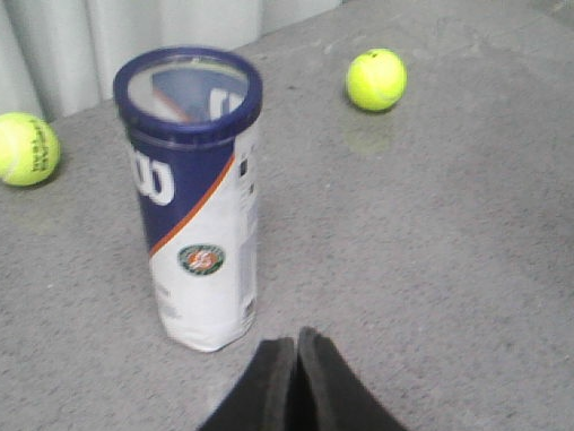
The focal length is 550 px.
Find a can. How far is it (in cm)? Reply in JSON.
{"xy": [187, 101], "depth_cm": 31.2}
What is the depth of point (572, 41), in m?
0.80
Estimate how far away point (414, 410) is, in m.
0.40
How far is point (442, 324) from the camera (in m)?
0.45
